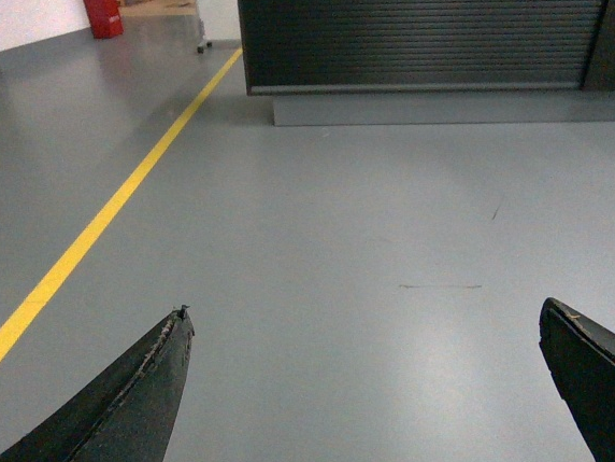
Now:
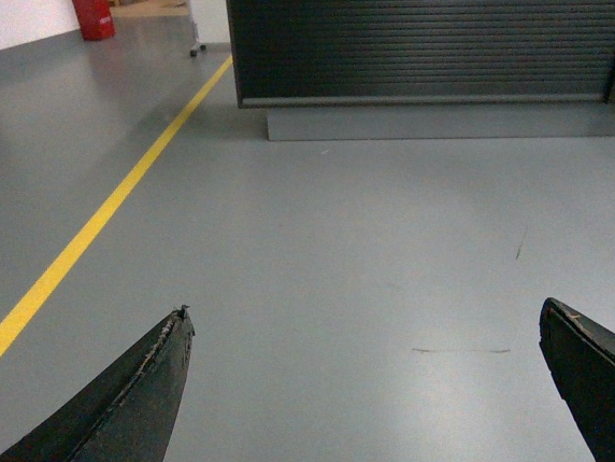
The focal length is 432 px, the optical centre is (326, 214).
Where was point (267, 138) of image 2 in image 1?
[273, 124]
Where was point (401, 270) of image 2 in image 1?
[395, 229]
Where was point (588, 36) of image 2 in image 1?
[565, 29]
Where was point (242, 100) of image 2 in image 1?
[251, 88]
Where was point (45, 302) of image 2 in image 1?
[87, 254]
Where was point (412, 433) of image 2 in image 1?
[403, 346]
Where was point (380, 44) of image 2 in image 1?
[376, 37]
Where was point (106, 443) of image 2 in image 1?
on the gripper
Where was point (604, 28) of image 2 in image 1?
[579, 22]
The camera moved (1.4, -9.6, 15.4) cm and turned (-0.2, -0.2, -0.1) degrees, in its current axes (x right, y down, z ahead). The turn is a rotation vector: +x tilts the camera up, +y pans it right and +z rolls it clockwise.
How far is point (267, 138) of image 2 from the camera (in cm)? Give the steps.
In image 1: (273, 124)
Lens distortion: small
Corrected for the turn = (273, 124) rotated by (0.2, 0.2, 0.1) degrees = (275, 122)
Shift in y = 122 − 138 = -16 px
Pixels from centre = 122 − 214 = -92 px
Depth = (focal length × move down − pixels from centre × move ahead) / shift = (432 × (-9.6) − (-92) × 15.4) / (-16) = (-4147.2 − (-1416.8)) / (-16) = -2730.4 / (-16) = 170.7 cm
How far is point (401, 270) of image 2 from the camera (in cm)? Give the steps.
In image 1: (395, 229)
Lens distortion: small
Corrected for the turn = (395, 229) rotated by (0.2, 0.2, 0.1) degrees = (397, 228)
Shift in y = 228 − 270 = -42 px
Pixels from centre = 228 − 214 = 14 px
Depth = (focal length × move down − pixels from centre × move ahead) / shift = (432 × (-9.6) − 14 × 15.4) / (-42) = (-4147.2 − 215.6) / (-42) = -4362.8 / (-42) = 103.9 cm
